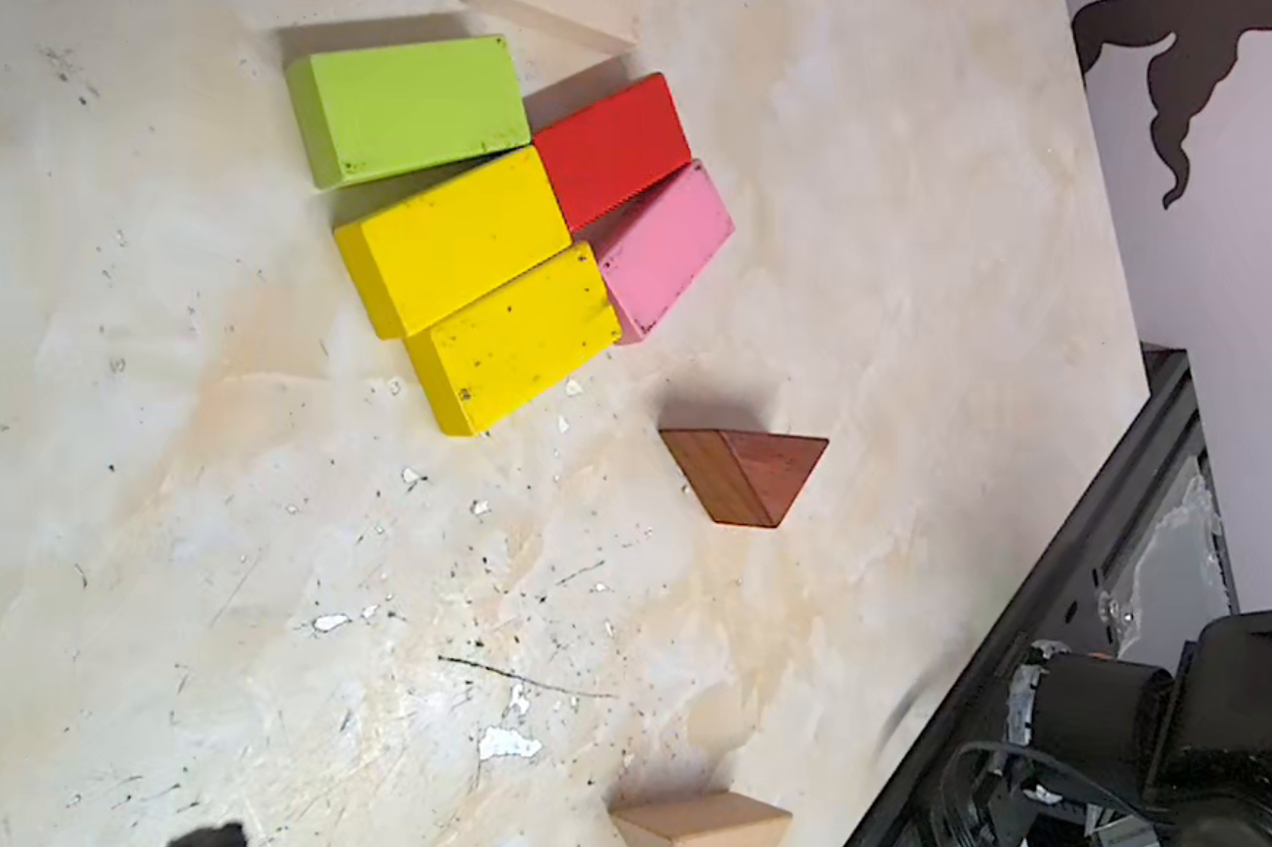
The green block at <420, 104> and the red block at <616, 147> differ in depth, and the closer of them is the green block.
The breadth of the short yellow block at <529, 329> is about 3.0 cm.
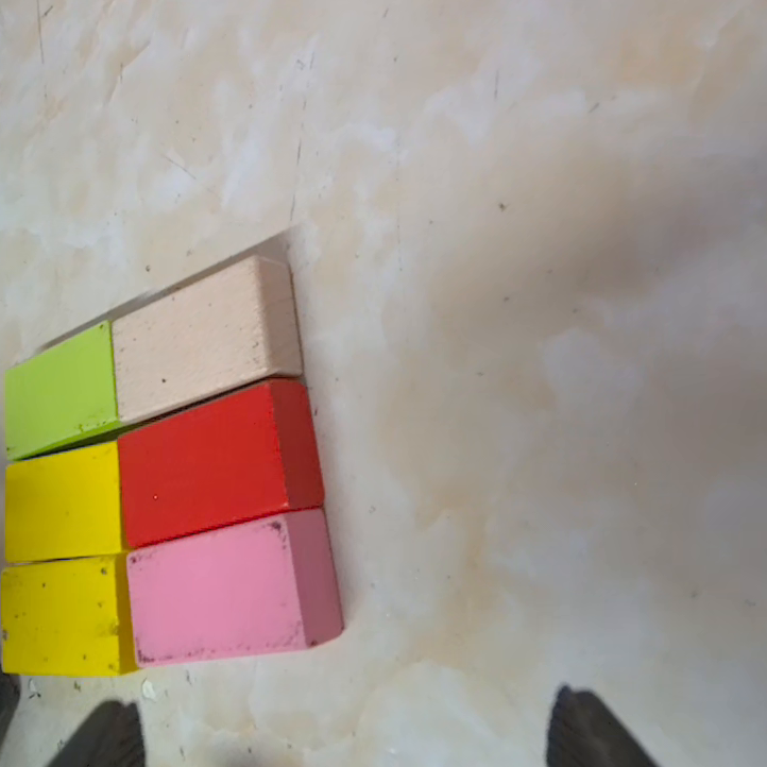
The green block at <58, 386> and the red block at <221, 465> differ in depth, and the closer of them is the red block.
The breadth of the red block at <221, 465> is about 3.0 cm.
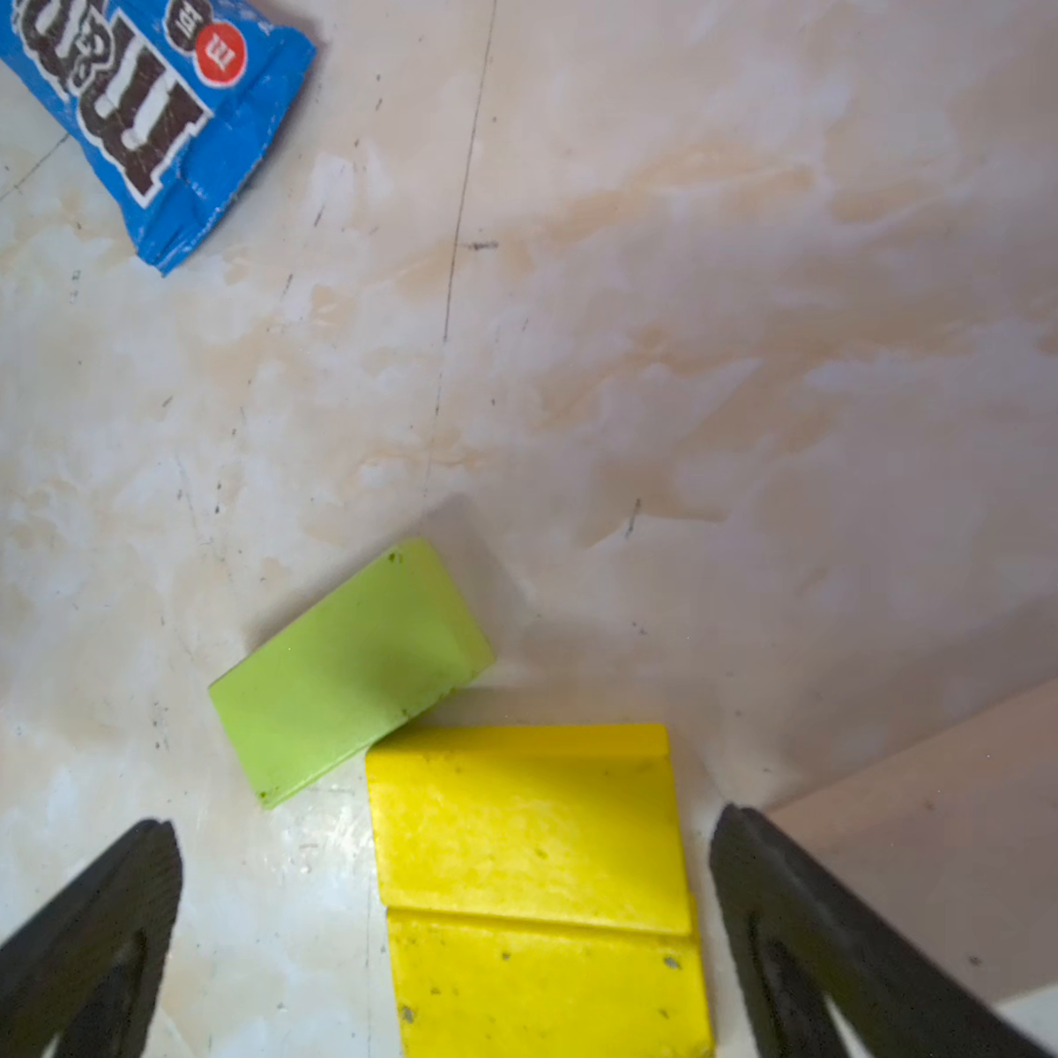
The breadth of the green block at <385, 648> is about 3.0 cm.
